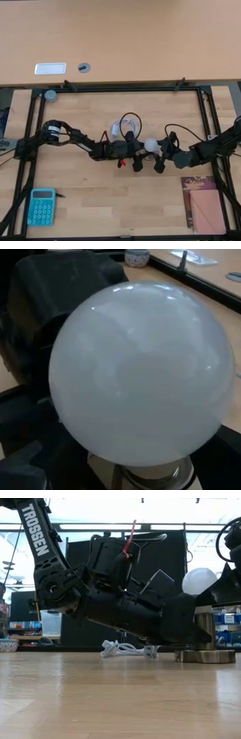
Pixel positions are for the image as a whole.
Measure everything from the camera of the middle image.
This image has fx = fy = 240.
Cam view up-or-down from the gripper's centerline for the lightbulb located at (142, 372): up
